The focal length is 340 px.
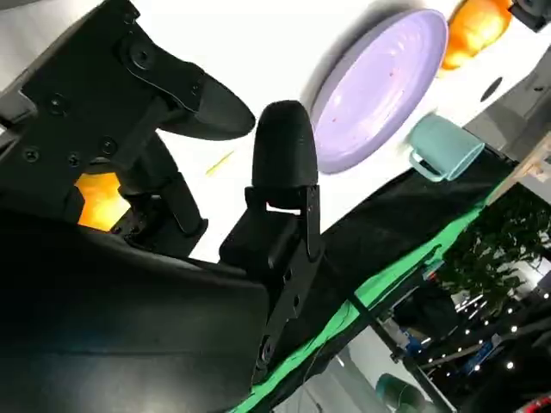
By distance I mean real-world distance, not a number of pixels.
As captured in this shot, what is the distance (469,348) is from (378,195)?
5206 millimetres

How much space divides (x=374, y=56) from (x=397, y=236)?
2.474 feet

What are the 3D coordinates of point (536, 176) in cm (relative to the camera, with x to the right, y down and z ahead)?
(153.8, -19.6, 196.9)

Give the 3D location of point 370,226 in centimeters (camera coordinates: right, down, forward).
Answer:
(28.5, 5.1, 102.1)

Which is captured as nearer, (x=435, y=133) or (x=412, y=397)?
(x=435, y=133)

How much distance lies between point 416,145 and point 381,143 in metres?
0.155

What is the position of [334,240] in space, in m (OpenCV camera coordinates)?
(0.175, 0.092, 1.017)

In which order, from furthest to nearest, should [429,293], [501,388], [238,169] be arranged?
1. [501,388]
2. [429,293]
3. [238,169]

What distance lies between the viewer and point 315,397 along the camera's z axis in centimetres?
170.6

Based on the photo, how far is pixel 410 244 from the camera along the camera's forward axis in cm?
97.4

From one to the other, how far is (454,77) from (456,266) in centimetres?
398.3

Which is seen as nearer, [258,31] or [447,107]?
[258,31]

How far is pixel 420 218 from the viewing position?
3.323ft

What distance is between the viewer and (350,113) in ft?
1.246

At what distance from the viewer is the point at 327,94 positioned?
0.966ft

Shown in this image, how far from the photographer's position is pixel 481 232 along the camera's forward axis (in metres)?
3.795

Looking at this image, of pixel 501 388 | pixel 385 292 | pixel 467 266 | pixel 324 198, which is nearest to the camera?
pixel 324 198

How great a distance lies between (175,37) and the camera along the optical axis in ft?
0.646

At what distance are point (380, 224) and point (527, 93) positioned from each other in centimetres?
140.0

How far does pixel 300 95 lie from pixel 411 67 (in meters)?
0.159

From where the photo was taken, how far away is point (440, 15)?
304mm

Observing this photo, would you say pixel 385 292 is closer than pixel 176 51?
No

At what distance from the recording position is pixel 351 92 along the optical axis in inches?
13.83
